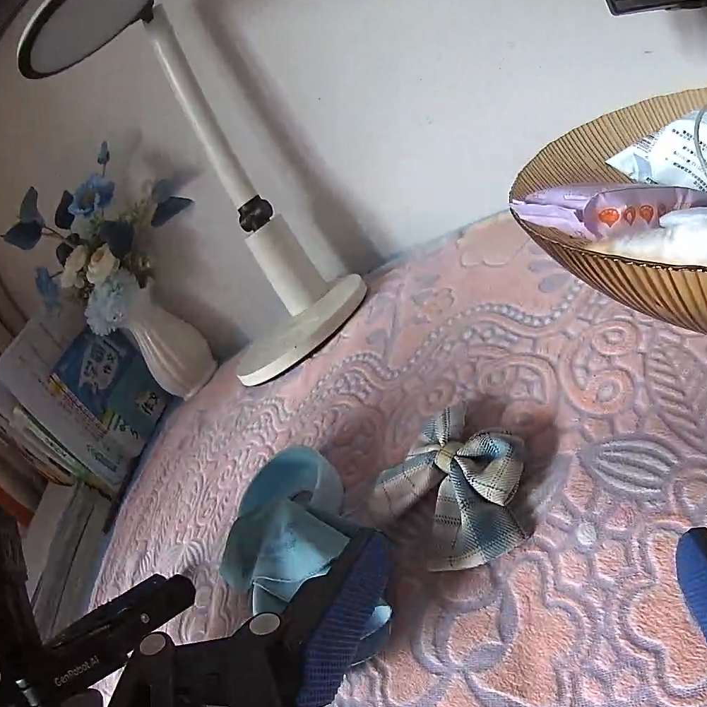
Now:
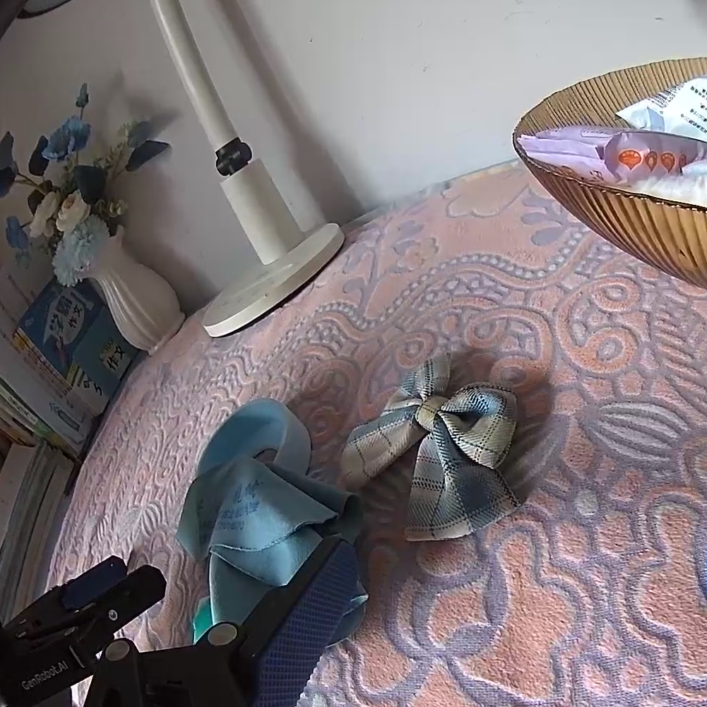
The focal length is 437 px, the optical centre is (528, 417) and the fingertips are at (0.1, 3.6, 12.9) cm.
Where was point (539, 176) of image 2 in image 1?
[532, 236]
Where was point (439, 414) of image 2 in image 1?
[455, 459]
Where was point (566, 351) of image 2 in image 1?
[569, 394]
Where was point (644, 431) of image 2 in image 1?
[638, 466]
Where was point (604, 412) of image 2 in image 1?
[602, 450]
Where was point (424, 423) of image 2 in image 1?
[443, 466]
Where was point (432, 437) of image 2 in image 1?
[450, 479]
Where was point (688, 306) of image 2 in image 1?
[680, 344]
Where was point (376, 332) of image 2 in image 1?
[399, 381]
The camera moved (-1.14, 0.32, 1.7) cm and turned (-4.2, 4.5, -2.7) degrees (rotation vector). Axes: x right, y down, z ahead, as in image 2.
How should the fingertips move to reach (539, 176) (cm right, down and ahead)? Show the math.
Same point in image 1: (532, 236)
Lens distortion: large, but it has little effect on this depth
With the camera's turn undone = (532, 236) rotated by (4.2, -4.5, 2.7) degrees = (507, 196)
Shift in x = 507 - 539 = -32 px
Pixels from centre = 507 - 528 = -21 px
Depth = (focal length * move right - pixels from centre * move ahead) / shift = (437 * (-1.14) - (-21) * 1.7) / (-32) = (-498.18 - (-35.7)) / (-32) = -462.48 / (-32) = 14.5 cm
Right of the camera ~ 0.4 cm
Down from the camera ~ -9.0 cm
From the fingertips = (right, down, depth) - fingertips = (0.4, -9.0, 14.5) - (0.1, 3.6, 12.9) = (0.3, -12.6, 1.6) cm
Between the fingers? no
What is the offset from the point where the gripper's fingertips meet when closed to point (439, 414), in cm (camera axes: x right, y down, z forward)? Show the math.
Same point in image 1: (455, 459)
Lens distortion: small
With the camera's turn undone = (455, 459) rotated by (4.2, -4.5, 2.7) degrees = (418, 423)
Shift in x = 418 - 439 = -21 px
Pixels from centre = 418 - 528 = -110 px
Depth = (focal length * move right - pixels from centre * move ahead) / shift = (437 * (-1.14) - (-110) * 1.7) / (-21) = (-498.18 - (-187)) / (-21) = -311.18 / (-21) = 14.8 cm
Right of the camera = (x - centre x) * depth / focal length = (439 - 528) * 14.8 / 437 = -3.0 cm
Down from the camera = (y - centre y) * depth / focal length = (414 - 417) * 14.8 / 437 = -0.1 cm
From the fingertips = (right, down, depth) - fingertips = (-3.0, -0.1, 14.8) - (0.1, 3.6, 12.9) = (-3.1, -3.7, 1.9) cm
Between the fingers? no
